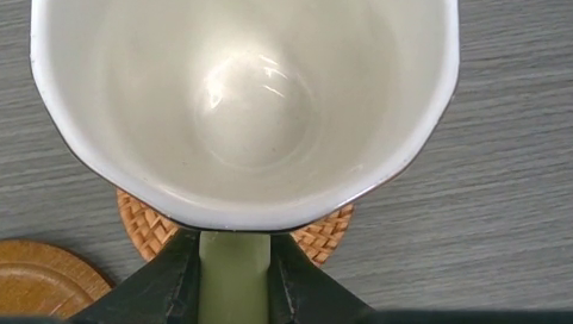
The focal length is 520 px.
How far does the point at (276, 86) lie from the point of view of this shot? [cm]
13.5cm

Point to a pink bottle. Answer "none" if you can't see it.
none

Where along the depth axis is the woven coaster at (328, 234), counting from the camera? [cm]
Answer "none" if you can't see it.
22.7cm

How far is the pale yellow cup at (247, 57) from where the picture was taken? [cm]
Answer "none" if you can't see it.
13.5cm

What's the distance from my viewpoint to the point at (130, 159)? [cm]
10.0cm

